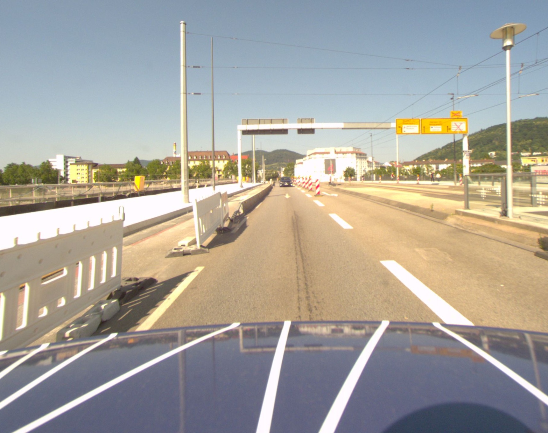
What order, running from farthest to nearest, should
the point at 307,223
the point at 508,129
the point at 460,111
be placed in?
1. the point at 460,111
2. the point at 307,223
3. the point at 508,129

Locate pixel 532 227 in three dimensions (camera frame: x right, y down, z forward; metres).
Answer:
(5.72, 0.24, 6.22)

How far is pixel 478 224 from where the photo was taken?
7.32 metres

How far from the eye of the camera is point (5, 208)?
38.2ft

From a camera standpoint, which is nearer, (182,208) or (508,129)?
(508,129)

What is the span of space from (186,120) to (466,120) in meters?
34.9

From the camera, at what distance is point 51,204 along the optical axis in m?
13.7

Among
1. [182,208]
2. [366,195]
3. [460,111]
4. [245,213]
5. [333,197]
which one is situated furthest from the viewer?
[460,111]

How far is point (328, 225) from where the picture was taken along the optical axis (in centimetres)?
946

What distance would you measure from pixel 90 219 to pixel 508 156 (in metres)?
13.0

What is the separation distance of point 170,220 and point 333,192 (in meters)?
16.0

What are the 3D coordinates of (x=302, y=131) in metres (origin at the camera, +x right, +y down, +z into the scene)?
(3.71, -10.80, 35.50)

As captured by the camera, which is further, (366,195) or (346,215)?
(366,195)

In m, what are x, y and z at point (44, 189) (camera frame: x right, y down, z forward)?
(-10.12, -1.26, 13.28)

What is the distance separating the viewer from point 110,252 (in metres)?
3.78

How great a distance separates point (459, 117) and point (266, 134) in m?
24.2

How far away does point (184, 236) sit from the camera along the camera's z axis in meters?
8.62

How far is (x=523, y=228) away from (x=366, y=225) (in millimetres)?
3912

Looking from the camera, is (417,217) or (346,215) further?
(346,215)

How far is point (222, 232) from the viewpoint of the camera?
8.27 m

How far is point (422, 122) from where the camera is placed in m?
34.0

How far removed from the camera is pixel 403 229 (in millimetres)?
8139

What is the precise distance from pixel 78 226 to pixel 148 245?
3524 millimetres
